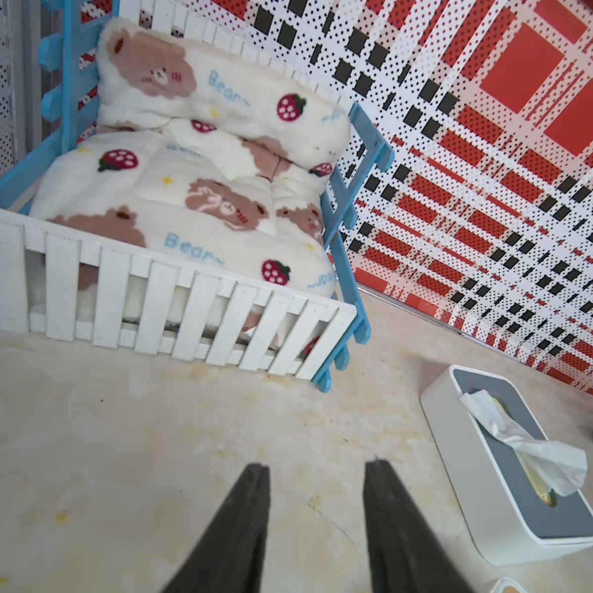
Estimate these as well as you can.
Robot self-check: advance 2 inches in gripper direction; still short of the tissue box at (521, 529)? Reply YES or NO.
YES

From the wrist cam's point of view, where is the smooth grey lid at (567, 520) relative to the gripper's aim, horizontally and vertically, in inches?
right: 9.7, down: 9.5

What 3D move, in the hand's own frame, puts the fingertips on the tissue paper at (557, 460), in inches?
right: 8.9, down: 7.1, forward: 5.8

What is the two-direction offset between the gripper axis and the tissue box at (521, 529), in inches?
right: 7.3, down: 8.7

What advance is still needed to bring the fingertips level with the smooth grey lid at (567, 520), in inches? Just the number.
5.2

